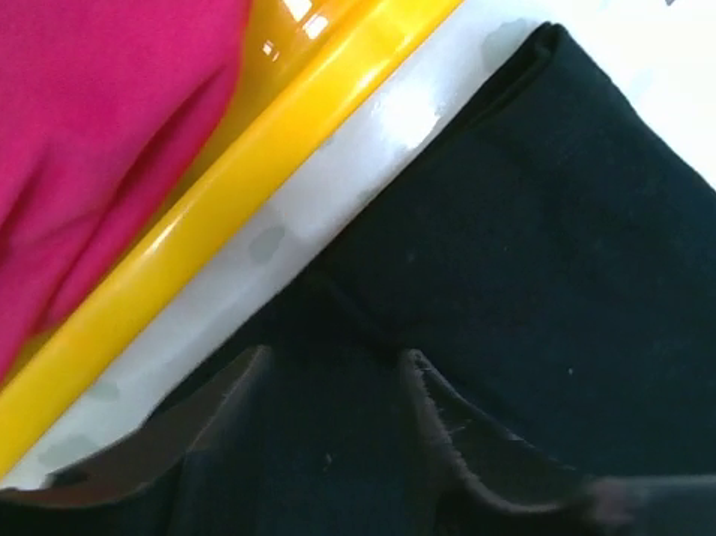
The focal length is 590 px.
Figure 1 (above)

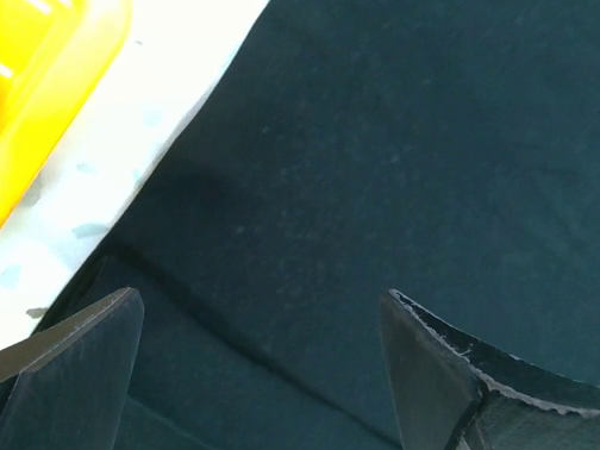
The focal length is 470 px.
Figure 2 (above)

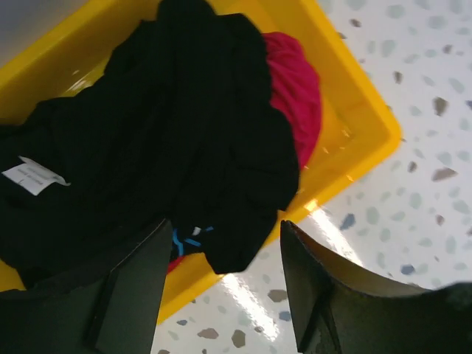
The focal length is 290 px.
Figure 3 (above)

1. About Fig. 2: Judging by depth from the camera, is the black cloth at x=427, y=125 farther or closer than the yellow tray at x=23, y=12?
farther
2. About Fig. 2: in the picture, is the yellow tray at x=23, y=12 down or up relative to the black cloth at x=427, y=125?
up
